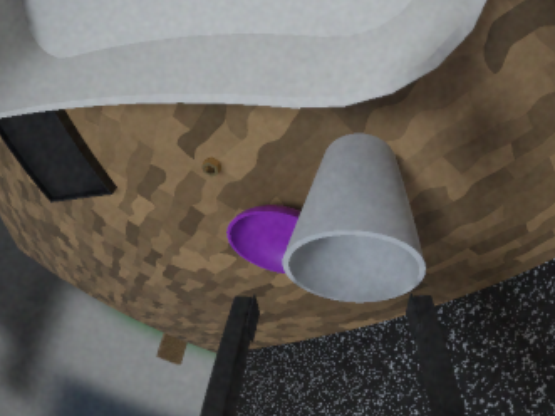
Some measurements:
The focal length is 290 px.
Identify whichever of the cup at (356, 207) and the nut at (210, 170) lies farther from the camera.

nut

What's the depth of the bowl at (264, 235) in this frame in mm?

269

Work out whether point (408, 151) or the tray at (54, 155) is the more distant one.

tray at (54, 155)

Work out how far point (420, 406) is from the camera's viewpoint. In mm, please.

299

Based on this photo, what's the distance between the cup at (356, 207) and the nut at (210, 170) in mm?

134

